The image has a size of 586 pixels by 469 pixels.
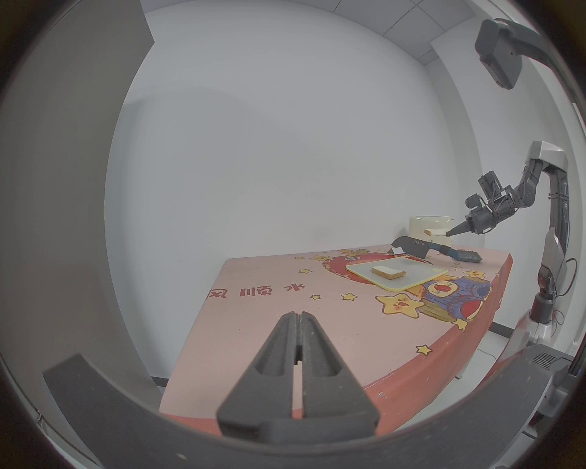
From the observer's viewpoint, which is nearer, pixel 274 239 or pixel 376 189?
pixel 274 239

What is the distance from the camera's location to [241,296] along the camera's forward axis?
0.964ft

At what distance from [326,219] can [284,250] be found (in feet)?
0.79

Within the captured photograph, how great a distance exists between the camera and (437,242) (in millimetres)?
646

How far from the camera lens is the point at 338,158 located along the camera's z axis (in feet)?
2.38

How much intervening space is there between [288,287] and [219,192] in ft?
1.60

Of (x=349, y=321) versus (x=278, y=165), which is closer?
(x=349, y=321)

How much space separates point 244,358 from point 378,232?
2.852 feet

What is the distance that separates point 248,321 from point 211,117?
79.1 centimetres

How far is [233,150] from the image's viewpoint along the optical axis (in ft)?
1.95

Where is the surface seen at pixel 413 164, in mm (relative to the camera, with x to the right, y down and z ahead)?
(798, -488, 875)

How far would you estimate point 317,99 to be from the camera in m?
0.67

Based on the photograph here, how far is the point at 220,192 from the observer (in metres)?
0.60

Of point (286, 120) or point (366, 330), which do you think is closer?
point (366, 330)

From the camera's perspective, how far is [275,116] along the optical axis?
2.053 feet

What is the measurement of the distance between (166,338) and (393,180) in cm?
150.3

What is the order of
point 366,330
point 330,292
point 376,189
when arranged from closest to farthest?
point 366,330, point 330,292, point 376,189

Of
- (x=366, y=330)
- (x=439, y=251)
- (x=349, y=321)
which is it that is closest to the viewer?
(x=366, y=330)

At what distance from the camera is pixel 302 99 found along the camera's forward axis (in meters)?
0.65

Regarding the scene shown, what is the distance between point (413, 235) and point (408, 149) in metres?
0.61

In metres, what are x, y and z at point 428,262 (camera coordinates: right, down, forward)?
(0.455, 0.092, 0.445)

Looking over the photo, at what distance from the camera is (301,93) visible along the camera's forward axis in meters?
0.64

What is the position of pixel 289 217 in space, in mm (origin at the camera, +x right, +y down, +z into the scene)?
(-29, -76, 683)
